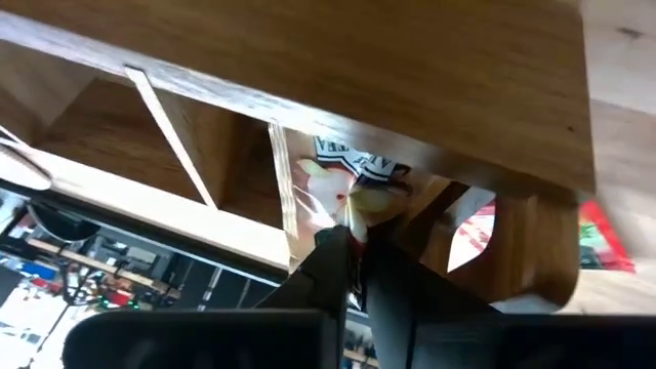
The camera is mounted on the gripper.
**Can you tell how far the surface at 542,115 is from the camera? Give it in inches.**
About 2.1 inches from the camera.

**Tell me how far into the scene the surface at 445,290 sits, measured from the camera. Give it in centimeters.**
About 6.6 centimeters from the camera.

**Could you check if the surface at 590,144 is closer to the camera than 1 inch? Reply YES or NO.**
NO

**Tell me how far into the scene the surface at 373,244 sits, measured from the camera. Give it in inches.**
3.6 inches or so.

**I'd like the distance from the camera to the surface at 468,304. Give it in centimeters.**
6.1 centimeters, roughly.

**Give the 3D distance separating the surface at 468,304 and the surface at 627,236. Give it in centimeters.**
Best guess: 11.8 centimeters.

